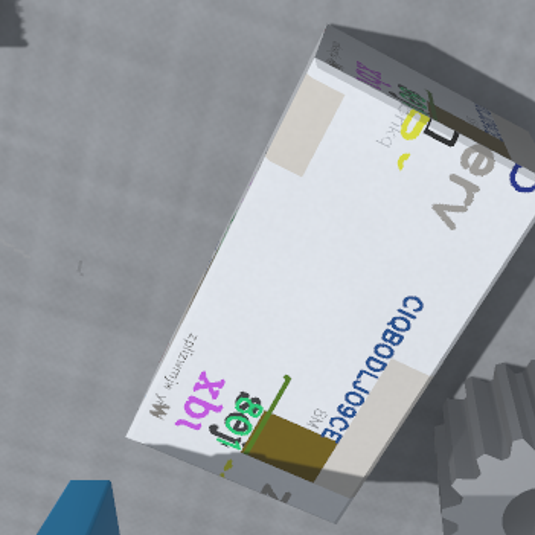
Would you say the box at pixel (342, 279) is left or right of the gripper? left
How do I get my jaws over to the spot at pixel (511, 48)? Need all three directions. I need it in meters. Just the number. Count right and down and forward as positive. (+0.009, -0.057, +0.038)
What's the forward offset of the gear from the fingertips along the tool axis in meters? Just the number. 0.014
The gear, relative to the gripper: left side or right side? right
